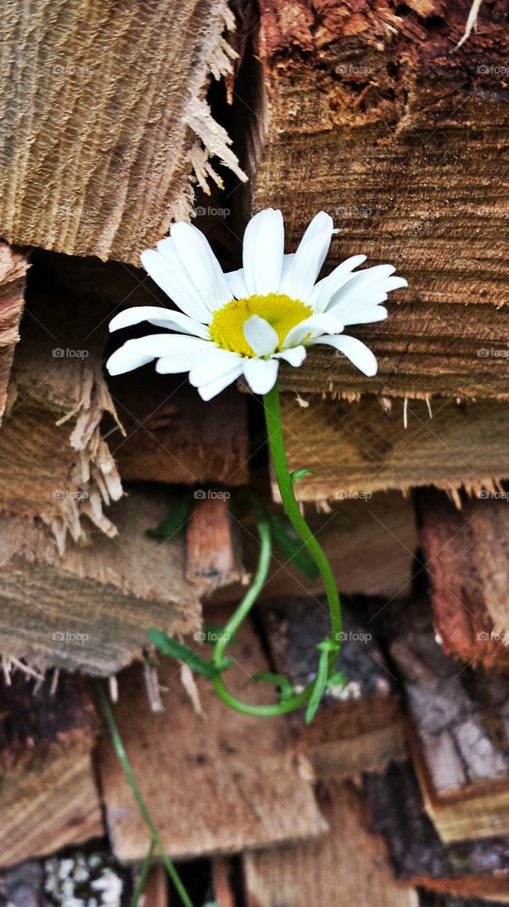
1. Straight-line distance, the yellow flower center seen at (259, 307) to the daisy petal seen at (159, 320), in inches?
0.7 inches
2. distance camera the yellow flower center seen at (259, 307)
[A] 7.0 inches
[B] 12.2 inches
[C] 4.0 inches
[A] 7.0 inches
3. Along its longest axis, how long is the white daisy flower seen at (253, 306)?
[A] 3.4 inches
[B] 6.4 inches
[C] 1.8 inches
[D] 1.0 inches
[C] 1.8 inches
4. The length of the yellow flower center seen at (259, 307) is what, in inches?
0.6 inches
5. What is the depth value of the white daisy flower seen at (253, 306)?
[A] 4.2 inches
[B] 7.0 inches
[B] 7.0 inches
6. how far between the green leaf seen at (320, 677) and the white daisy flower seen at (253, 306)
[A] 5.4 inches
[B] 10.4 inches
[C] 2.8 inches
[C] 2.8 inches
